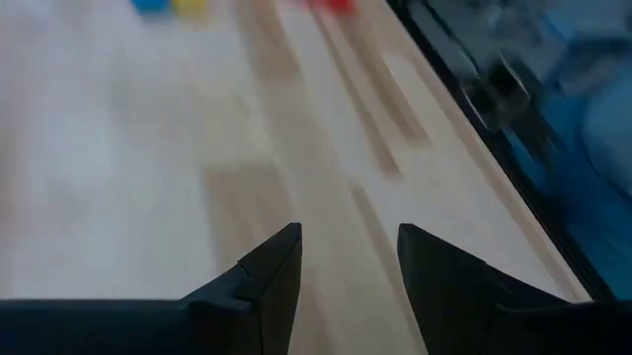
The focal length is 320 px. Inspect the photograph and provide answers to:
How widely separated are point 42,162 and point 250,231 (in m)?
0.114

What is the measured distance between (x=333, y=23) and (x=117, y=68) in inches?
7.79

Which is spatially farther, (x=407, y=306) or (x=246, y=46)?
(x=246, y=46)

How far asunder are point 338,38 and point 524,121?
0.578 feet

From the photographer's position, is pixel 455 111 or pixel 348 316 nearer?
pixel 348 316

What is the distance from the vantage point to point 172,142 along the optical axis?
193 mm

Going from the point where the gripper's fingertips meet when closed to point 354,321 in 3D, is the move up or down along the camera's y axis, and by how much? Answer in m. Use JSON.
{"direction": "down", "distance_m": 0.054}

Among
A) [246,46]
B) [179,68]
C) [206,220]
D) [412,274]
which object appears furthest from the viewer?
[246,46]

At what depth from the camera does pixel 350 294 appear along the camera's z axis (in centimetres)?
17.3

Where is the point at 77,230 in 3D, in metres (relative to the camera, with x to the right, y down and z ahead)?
(-0.117, 0.024, 0.153)

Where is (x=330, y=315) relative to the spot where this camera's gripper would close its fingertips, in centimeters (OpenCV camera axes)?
(-0.4, 5.0, 5.4)

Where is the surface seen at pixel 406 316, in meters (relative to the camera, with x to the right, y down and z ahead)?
(0.048, 0.074, 0.174)

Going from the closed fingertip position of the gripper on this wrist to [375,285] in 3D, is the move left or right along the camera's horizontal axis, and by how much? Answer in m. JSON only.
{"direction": "right", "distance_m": 0.022}

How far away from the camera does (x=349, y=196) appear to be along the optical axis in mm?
207

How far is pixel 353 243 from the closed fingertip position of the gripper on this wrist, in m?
0.083

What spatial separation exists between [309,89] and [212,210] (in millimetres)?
128

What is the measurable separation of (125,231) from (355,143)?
0.155 m

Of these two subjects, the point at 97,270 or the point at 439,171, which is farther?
the point at 439,171

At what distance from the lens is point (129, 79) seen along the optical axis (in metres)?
0.210

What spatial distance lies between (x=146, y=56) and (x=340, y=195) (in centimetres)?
16.8

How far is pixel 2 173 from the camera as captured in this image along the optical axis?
0.157 meters

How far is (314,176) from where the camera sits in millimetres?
209

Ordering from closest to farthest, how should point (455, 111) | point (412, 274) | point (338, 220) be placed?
point (412, 274) → point (338, 220) → point (455, 111)

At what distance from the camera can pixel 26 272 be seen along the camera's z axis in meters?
0.138

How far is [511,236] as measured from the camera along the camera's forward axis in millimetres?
227

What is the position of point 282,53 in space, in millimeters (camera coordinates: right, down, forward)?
(-30, -106, 267)

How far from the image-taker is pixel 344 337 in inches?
6.28
